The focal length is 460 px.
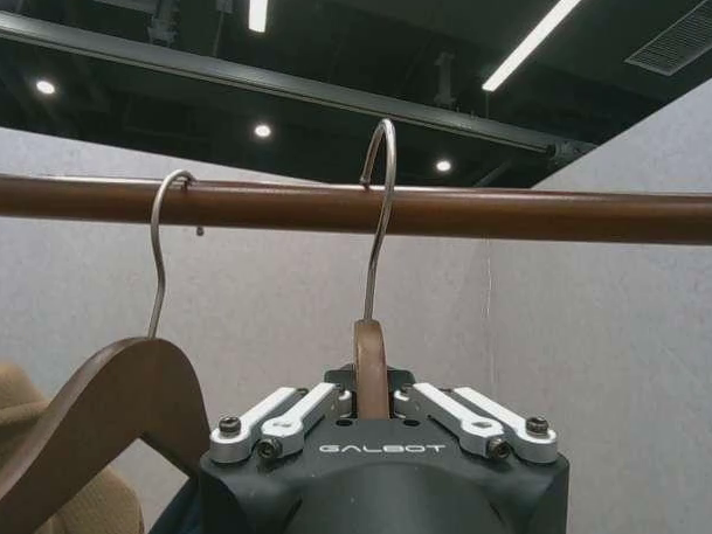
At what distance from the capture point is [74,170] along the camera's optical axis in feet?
5.79

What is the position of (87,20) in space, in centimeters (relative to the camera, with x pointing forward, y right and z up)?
(390.3, -233.3, 214.5)

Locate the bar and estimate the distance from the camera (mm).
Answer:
(536, 215), 203 mm

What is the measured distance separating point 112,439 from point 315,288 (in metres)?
1.77

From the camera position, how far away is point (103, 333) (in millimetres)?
1692

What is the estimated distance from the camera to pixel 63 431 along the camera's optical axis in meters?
0.16

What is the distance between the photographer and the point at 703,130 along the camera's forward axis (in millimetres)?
1242

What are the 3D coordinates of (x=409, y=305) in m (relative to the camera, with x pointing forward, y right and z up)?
(2.042, 0.238, -0.172)

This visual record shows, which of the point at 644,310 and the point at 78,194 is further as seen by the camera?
the point at 644,310

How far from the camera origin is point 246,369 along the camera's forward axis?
180.5cm

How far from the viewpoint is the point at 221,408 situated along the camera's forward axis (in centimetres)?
174.6

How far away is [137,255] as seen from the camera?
178.6cm

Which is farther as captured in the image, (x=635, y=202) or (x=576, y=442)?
(x=576, y=442)

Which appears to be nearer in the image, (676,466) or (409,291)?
(676,466)

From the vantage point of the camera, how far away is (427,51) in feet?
13.34

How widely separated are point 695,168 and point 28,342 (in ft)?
7.24

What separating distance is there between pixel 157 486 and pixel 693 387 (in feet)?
5.64

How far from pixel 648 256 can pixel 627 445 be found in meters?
0.56
